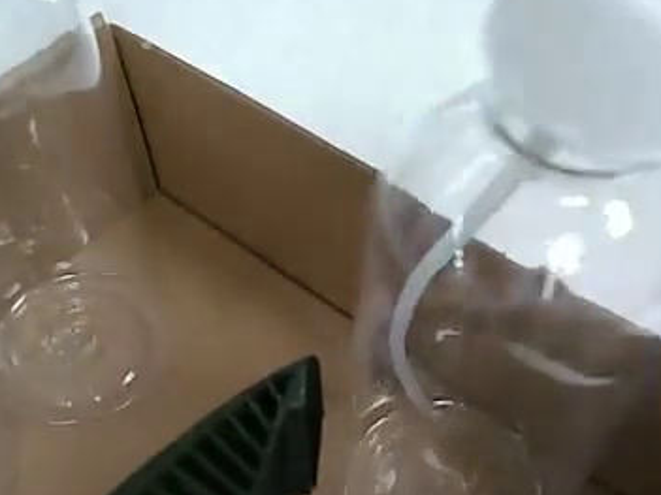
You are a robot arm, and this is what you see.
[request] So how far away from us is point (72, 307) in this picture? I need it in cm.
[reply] 20.1
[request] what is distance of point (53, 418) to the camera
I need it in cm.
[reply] 18.5
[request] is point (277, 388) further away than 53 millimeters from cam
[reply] yes
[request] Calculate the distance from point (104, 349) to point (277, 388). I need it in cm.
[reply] 8.5
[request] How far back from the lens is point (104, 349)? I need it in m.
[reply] 0.195
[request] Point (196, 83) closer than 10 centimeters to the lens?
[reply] no
